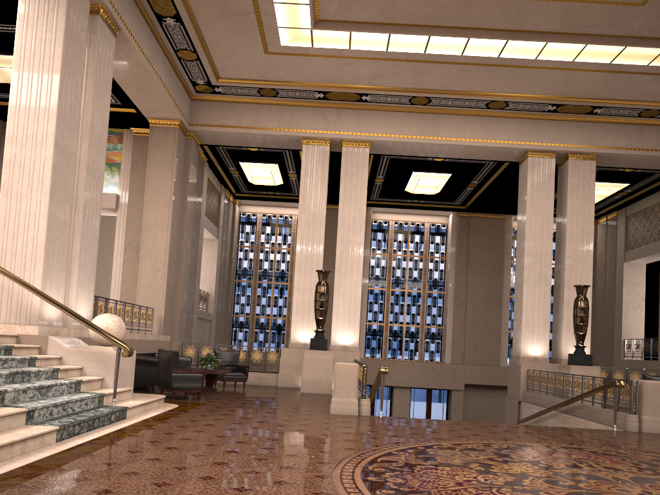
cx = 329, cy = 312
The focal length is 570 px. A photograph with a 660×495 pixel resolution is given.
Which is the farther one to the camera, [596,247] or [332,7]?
[596,247]

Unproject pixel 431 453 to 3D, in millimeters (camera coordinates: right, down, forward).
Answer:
(1062, 1472, 5940)

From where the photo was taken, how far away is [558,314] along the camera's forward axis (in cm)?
1459

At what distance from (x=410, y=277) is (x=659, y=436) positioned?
45.3 ft

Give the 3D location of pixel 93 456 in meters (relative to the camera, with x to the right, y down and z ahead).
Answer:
(-2.00, 1.22, 4.82)

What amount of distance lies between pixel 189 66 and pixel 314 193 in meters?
4.09

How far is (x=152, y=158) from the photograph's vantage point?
1384cm

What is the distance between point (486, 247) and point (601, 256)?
162 inches

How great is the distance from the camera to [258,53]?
12.4m

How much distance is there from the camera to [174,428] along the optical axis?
21.5ft

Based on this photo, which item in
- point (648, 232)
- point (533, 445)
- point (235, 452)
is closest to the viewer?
point (235, 452)

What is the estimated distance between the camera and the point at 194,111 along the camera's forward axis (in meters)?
14.5

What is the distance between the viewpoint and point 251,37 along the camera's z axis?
11.7 m

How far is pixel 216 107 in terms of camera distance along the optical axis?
14.5 metres

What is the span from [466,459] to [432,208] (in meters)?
16.4

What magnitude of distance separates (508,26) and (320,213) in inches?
232

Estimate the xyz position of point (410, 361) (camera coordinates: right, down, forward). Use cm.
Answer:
(293, 178, 2056)

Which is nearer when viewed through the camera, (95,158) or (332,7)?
(95,158)

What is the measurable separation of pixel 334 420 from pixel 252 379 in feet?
20.6

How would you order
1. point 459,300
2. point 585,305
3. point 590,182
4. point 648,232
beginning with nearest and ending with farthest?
1. point 585,305
2. point 590,182
3. point 648,232
4. point 459,300

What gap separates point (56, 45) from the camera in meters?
8.09

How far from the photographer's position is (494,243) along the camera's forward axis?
69.4 feet

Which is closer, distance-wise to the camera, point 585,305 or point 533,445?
point 533,445
